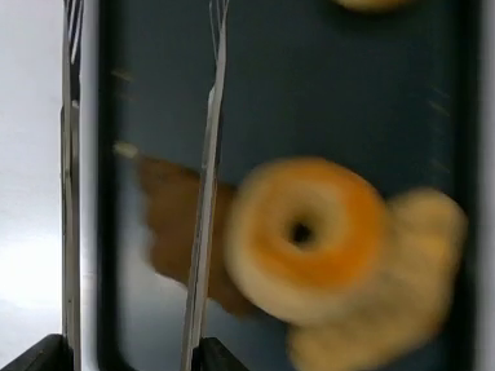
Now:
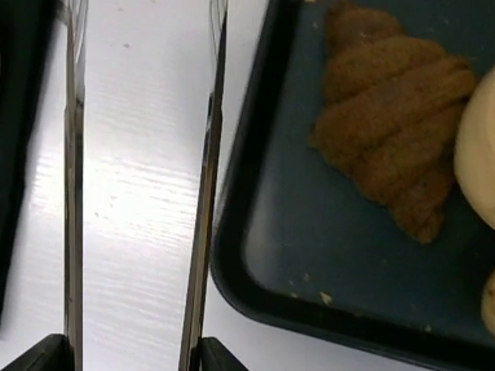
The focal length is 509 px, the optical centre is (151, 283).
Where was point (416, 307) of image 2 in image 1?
[262, 365]
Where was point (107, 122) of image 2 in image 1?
[4, 272]
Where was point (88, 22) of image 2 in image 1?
out of view
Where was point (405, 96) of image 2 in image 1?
[191, 227]
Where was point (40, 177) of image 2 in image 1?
out of view
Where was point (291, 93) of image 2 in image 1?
[130, 226]
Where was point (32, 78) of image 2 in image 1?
out of view
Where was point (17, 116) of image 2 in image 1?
out of view
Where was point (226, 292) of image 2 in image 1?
out of view
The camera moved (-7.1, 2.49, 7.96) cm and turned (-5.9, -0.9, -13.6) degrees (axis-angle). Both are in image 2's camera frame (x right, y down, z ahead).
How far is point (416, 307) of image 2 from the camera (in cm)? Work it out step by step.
Match in image 1: (262, 365)
Lens distortion: small
Corrected for the turn = (262, 365) rotated by (5.9, 0.9, 13.6) degrees = (253, 337)
Shift in x = 253 - 416 = -163 px
Pixels from centre = 253 - 151 = 102 px
Depth = (focal length · move right - pixels from centre · move ahead) / shift = (509 · (-7.1) - 102 · 7.96) / (-163) = (-3613.9 - 811.92) / (-163) = -4425.82 / (-163) = 27.2 cm
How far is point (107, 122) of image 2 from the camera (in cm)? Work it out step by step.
Match in image 1: (4, 272)
Lens distortion: small
Corrected for the turn = (4, 272) rotated by (5.9, 0.9, 13.6) degrees = (24, 186)
Shift in x = 24 - 107 = -83 px
Pixels from centre = 24 - 151 = -127 px
Depth = (focal length · move right - pixels from centre · move ahead) / shift = (509 · (-7.1) - (-127) · 7.96) / (-83) = (-3613.9 - (-1010.92)) / (-83) = -2602.98 / (-83) = 31.4 cm
